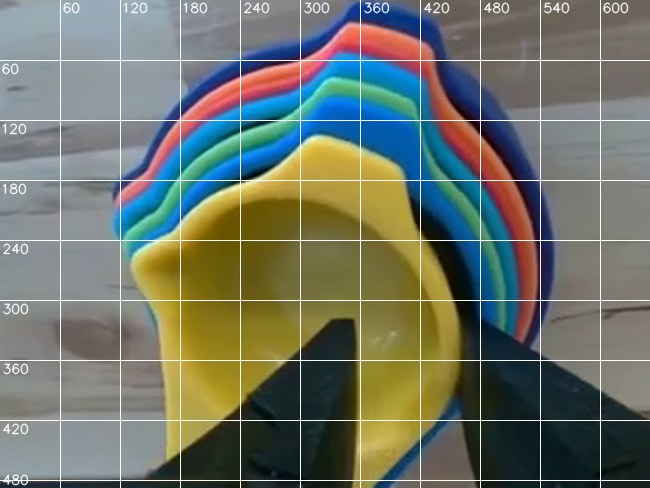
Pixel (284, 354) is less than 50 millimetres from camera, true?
no
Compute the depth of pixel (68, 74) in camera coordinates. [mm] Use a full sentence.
Pixel (68, 74) appears at a camera distance of 191 millimetres.
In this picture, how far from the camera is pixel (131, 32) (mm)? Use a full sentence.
In camera coordinates, pixel (131, 32) has a depth of 181 millimetres.
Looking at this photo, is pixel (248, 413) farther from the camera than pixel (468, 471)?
no
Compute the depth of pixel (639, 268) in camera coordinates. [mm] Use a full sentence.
The estimated depth of pixel (639, 268) from the camera is 167 millimetres.
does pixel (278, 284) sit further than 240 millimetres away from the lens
no
